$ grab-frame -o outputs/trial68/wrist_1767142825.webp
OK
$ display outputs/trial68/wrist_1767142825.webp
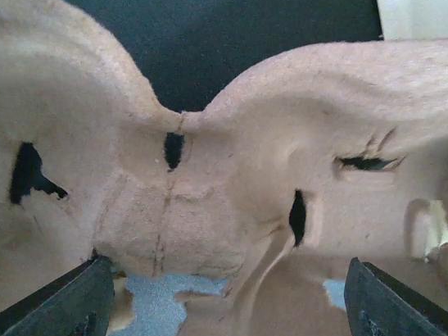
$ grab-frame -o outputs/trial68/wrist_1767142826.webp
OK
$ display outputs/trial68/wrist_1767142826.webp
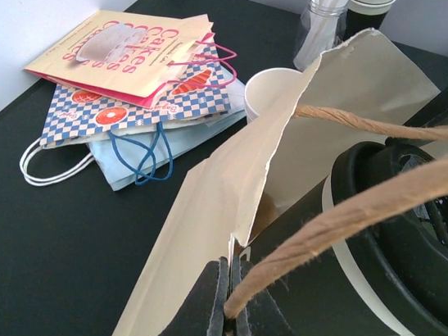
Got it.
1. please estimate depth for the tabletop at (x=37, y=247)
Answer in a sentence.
The distance between the camera and the tabletop at (x=37, y=247) comes out to 40.5cm.
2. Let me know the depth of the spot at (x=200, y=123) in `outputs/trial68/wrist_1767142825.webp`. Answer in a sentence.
The spot at (x=200, y=123) in `outputs/trial68/wrist_1767142825.webp` appears at a camera distance of 8.1cm.
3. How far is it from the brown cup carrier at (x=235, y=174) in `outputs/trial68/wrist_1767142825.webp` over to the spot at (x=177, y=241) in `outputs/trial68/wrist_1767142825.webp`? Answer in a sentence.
The actual distance between the brown cup carrier at (x=235, y=174) in `outputs/trial68/wrist_1767142825.webp` and the spot at (x=177, y=241) in `outputs/trial68/wrist_1767142825.webp` is close to 2.4cm.
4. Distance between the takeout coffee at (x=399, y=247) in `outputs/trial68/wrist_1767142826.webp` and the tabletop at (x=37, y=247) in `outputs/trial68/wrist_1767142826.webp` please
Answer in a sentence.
The Euclidean distance from the takeout coffee at (x=399, y=247) in `outputs/trial68/wrist_1767142826.webp` to the tabletop at (x=37, y=247) in `outputs/trial68/wrist_1767142826.webp` measures 42.5cm.
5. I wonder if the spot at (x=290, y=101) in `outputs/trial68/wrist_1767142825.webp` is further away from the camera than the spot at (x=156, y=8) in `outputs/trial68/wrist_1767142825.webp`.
No.
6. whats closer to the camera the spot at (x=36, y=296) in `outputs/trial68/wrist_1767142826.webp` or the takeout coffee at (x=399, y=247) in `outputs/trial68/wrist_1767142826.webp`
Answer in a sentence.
Of the spot at (x=36, y=296) in `outputs/trial68/wrist_1767142826.webp` and the takeout coffee at (x=399, y=247) in `outputs/trial68/wrist_1767142826.webp`, the camera is closer to the takeout coffee at (x=399, y=247) in `outputs/trial68/wrist_1767142826.webp`.
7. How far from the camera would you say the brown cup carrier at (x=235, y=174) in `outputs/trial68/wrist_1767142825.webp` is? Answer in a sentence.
The z-distance from the camera to the brown cup carrier at (x=235, y=174) in `outputs/trial68/wrist_1767142825.webp` is 8.6cm.
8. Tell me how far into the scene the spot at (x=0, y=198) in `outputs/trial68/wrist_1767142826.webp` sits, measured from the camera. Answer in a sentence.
The scene depth at the spot at (x=0, y=198) in `outputs/trial68/wrist_1767142826.webp` is 44.5cm.
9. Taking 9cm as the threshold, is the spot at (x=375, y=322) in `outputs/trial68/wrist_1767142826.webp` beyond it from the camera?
Yes.
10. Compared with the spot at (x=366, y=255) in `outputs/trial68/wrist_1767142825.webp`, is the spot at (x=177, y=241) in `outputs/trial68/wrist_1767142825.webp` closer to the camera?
Yes.
